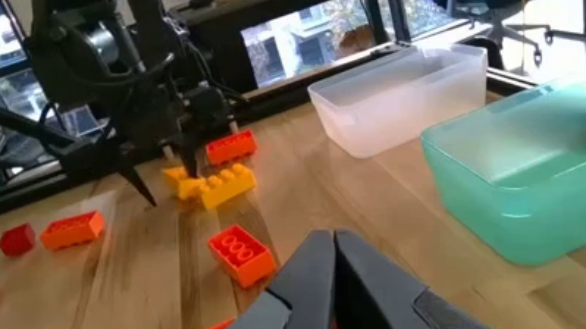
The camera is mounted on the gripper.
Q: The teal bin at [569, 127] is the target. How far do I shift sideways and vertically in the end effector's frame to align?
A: Right 23.8 cm, down 6.0 cm.
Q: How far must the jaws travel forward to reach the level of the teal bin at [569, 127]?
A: 31.4 cm.
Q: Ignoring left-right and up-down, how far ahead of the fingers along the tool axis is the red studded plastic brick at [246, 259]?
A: 23.7 cm.
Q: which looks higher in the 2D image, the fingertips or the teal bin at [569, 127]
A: The teal bin at [569, 127].
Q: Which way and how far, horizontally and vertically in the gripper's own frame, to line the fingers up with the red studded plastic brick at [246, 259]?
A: Left 4.7 cm, down 14.9 cm.
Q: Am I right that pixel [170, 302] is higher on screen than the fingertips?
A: No.
